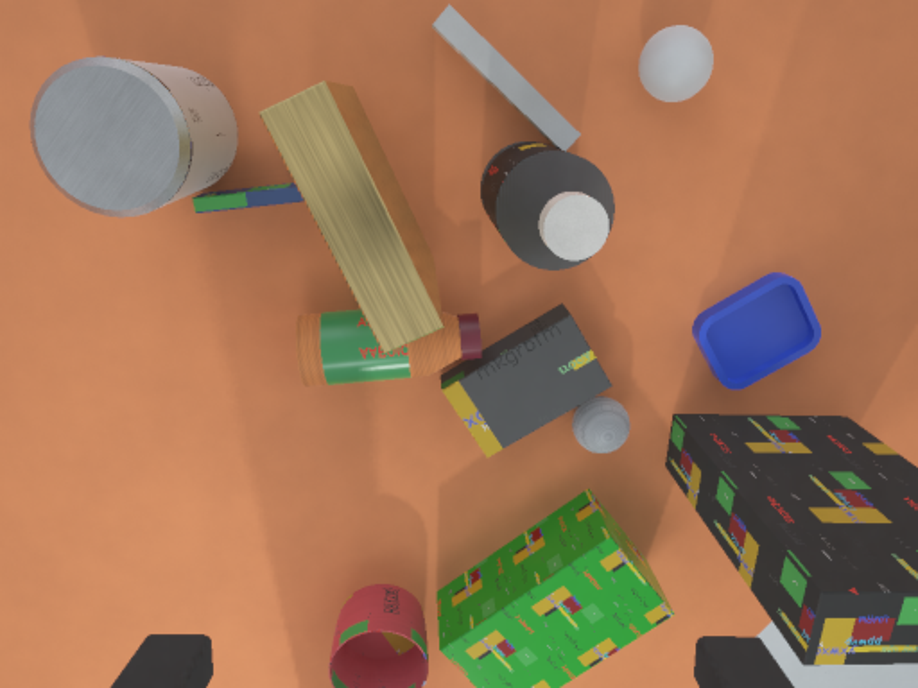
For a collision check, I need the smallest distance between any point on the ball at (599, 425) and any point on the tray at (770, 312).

Approximately 6.7 centimeters.

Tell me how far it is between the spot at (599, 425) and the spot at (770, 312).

Approximately 14.5 centimeters.

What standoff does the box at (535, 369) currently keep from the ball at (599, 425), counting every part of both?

Approximately 0.6 centimeters.

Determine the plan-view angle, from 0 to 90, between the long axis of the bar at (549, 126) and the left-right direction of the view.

Approximately 42°.

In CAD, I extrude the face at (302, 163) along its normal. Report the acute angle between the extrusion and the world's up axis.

Approximately 0°.

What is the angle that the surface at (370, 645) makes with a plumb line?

Approximately 89°.

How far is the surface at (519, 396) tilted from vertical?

Approximately 90°.

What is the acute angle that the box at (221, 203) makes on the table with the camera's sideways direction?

Approximately 6°.

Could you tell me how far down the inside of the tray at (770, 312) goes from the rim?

Approximately 0.8 centimeters.

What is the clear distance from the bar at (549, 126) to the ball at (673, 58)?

Approximately 4.6 centimeters.

